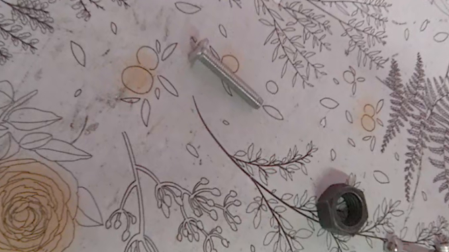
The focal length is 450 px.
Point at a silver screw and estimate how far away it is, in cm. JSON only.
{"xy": [202, 55], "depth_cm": 19.2}
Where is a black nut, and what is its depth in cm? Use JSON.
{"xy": [339, 206], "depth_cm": 21.0}
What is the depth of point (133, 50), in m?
0.185
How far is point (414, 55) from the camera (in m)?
0.248
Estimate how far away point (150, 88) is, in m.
0.186
